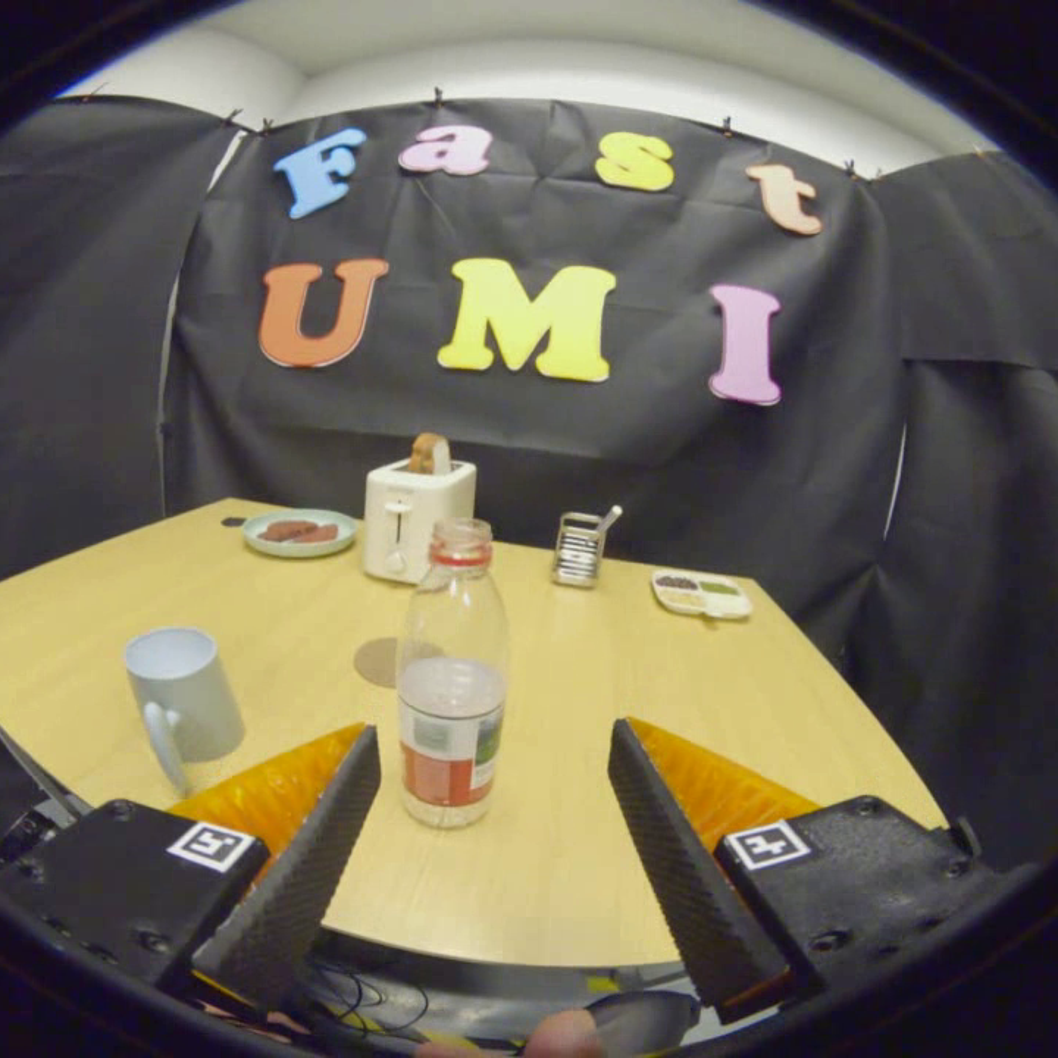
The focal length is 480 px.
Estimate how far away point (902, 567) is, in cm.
74.5
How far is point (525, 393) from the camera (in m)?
0.900
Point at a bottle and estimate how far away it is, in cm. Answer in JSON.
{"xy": [450, 656], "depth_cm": 22.4}
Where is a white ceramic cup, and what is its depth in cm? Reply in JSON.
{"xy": [175, 673], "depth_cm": 26.5}
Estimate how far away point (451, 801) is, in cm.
25.2
